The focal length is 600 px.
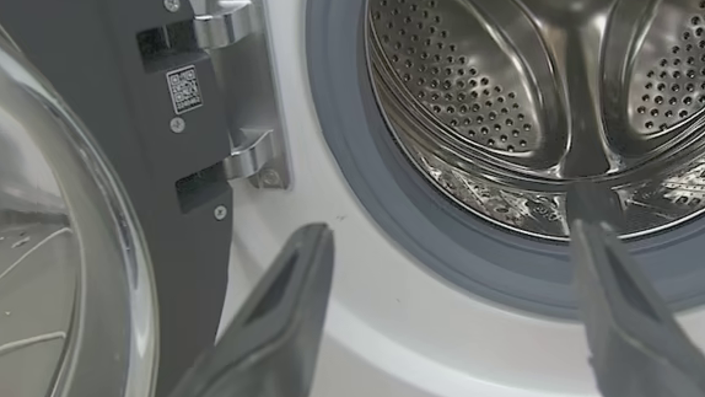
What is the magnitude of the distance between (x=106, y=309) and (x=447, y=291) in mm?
233

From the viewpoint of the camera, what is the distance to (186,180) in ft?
1.120

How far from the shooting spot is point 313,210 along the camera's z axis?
1.362 feet

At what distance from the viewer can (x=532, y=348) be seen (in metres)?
0.423

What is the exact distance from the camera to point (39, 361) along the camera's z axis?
0.300 metres

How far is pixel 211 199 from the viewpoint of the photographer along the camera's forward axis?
1.146 feet

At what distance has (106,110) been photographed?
11.42 inches

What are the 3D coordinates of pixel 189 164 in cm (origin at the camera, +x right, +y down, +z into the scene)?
(-8.2, -1.8, 33.4)

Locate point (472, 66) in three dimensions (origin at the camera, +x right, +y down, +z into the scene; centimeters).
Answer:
(14.7, -16.3, 73.9)

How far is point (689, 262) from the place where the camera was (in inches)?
14.61

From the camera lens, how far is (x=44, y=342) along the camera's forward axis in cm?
29.7

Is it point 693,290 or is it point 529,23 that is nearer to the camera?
point 693,290

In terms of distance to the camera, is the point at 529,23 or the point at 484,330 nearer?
the point at 484,330

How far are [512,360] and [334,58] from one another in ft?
0.816

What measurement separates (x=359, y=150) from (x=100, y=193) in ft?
0.634

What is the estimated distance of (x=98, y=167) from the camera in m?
0.207

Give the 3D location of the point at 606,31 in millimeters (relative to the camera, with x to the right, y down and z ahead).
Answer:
(296, -198, 674)

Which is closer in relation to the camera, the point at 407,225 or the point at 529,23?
the point at 407,225

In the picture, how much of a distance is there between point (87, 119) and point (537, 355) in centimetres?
32.0

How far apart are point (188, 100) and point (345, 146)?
0.326 feet

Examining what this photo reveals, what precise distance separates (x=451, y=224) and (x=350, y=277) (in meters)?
0.080
